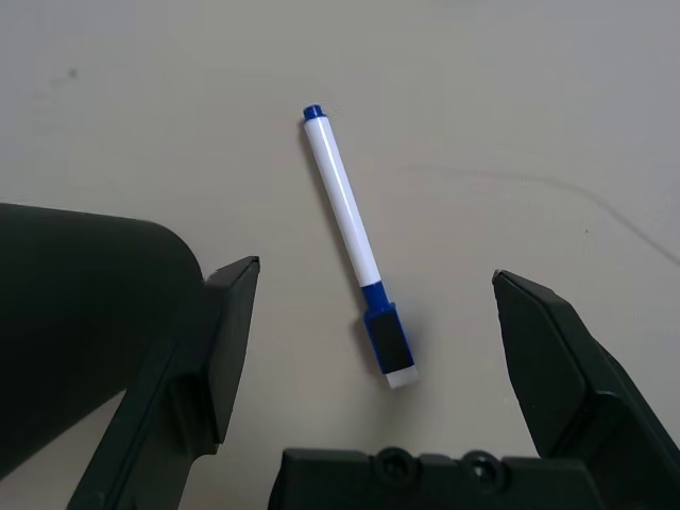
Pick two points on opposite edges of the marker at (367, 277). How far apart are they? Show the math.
Actual size ≈ 12.0 cm
Edge pixels: (308, 106), (404, 384)
Size in the image = √((404 - 308)² + (384 - 106)²) = 294 px
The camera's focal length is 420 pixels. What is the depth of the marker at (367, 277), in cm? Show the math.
Depth = focal length · actual size / size in the image = 420 · 12.0 / 294 = 17.1 cm
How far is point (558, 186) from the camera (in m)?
0.165
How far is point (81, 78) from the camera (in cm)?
18.5
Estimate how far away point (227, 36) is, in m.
0.176
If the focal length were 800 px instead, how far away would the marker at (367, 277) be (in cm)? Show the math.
Depth = focal length · actual size / size in the image = 800 · 12.0 / 294 = 32.7 cm
